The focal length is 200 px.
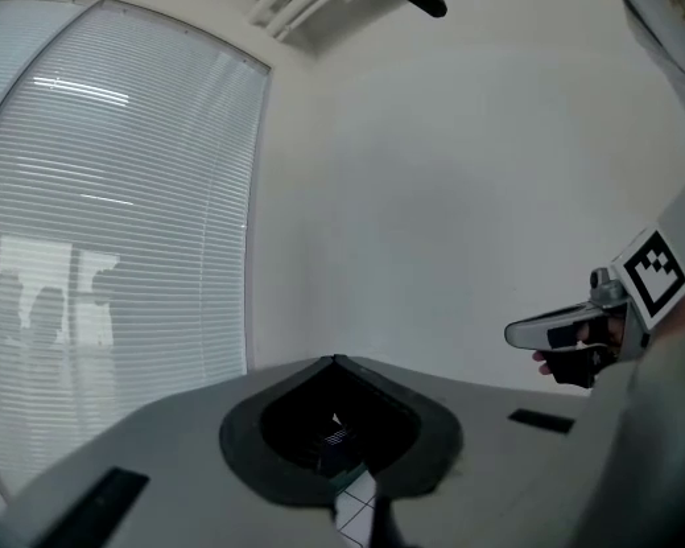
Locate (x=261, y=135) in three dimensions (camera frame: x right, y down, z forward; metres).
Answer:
(-0.348, -0.611, 0.719)

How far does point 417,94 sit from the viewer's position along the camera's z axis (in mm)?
570

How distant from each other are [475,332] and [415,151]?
0.591 meters

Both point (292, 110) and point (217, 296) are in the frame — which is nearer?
point (217, 296)

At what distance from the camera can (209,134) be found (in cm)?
55.0

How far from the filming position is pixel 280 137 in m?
0.796

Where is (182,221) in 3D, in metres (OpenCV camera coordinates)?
(-0.502, -0.163, 0.505)

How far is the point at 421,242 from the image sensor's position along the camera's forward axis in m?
0.583

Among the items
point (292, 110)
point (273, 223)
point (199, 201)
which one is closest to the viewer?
point (199, 201)

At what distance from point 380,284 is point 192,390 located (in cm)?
70.7

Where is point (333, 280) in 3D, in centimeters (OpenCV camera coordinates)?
(-3.6, 2.7, 79.1)

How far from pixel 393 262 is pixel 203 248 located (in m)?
0.624

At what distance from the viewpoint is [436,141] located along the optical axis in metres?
0.545

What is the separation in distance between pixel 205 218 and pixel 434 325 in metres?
0.798

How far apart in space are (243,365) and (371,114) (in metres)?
1.118

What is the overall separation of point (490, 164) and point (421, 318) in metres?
0.492

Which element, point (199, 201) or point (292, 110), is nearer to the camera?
point (199, 201)

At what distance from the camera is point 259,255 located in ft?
2.318

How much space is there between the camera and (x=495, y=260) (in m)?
0.456

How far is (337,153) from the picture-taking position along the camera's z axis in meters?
0.806

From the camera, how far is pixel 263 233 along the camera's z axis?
2.377ft

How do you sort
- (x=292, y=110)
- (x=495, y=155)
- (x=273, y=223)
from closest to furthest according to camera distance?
(x=495, y=155)
(x=273, y=223)
(x=292, y=110)

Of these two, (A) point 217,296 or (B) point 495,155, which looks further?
(A) point 217,296
